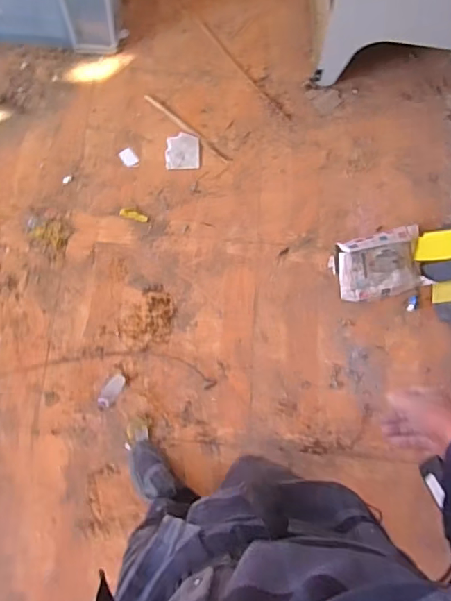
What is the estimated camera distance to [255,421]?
141.5cm

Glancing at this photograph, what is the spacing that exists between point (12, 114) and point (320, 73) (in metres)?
1.035

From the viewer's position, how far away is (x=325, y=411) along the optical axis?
1.453 metres

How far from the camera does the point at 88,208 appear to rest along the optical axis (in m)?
1.445

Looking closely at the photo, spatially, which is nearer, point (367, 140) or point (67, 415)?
point (67, 415)

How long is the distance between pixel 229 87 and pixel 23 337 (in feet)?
3.453

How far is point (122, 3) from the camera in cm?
153.7

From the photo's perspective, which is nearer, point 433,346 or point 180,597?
point 180,597

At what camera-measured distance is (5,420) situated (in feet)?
4.374

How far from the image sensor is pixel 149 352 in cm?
141.2

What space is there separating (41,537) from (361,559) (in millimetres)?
1152

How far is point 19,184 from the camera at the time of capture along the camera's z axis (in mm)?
1437

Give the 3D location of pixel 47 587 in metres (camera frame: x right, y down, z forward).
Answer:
(-0.461, 0.713, 1.312)

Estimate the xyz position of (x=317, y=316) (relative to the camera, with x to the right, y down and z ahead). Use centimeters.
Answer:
(26.5, 3.4, 148.0)

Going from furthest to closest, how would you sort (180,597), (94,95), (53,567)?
(94,95)
(53,567)
(180,597)

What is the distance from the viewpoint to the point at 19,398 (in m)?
1.342

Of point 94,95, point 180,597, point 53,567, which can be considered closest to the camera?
point 180,597

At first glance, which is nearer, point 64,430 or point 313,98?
point 64,430

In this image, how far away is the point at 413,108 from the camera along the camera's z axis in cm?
161.2

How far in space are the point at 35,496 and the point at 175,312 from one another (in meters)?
0.608

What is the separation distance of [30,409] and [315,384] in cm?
80.3

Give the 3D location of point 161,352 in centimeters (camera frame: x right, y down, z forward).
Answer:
(-19.1, 13.7, 141.5)

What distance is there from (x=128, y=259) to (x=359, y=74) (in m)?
1.011
